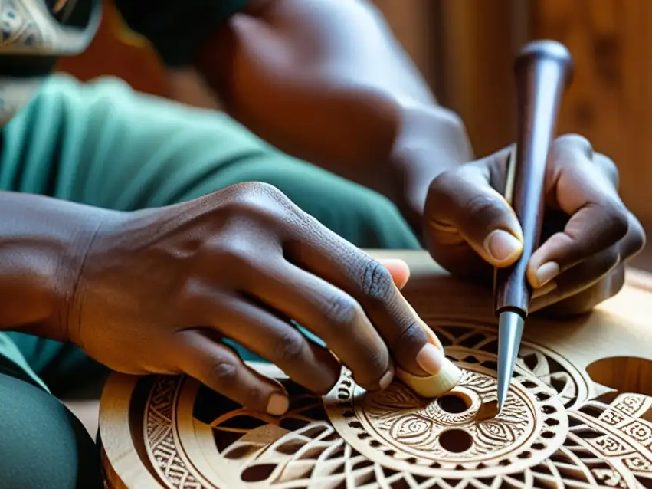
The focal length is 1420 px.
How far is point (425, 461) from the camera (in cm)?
63.1
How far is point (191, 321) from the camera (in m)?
0.660
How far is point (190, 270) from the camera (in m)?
0.664
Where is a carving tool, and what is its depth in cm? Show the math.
Pixel: (529, 191)
Opposite edges: (500, 411), (547, 41)
Size in the image = sqrt((547 - 500)^2 + (411 - 41)^2) = 373 px
True size ≈ 19.5 cm
Depth = focal length * true size / size in the image = 1420 * 19.5 / 373 = 74.2 cm
